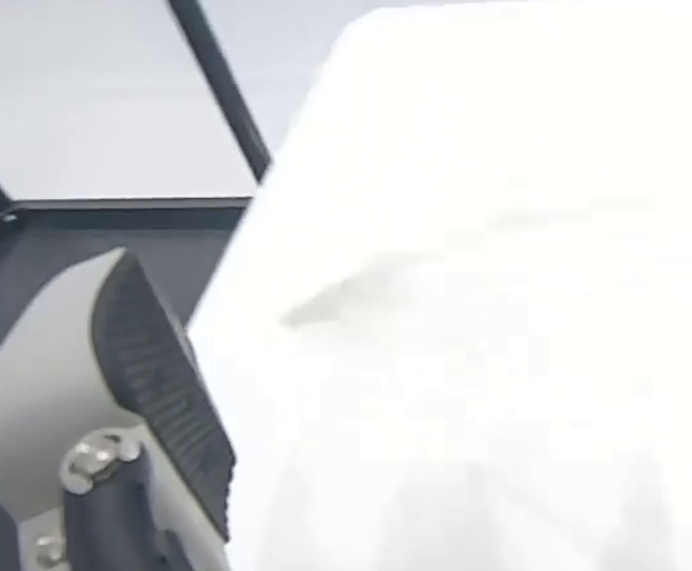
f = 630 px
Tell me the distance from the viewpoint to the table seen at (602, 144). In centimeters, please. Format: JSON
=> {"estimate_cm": 28.1}
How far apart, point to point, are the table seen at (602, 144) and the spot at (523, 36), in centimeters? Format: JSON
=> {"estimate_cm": 10.9}
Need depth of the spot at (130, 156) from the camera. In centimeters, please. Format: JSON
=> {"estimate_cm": 158.7}
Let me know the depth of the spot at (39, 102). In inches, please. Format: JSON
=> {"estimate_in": 73.2}
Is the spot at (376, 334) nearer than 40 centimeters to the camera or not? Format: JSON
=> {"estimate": true}
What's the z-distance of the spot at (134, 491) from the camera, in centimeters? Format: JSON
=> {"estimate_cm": 7.5}
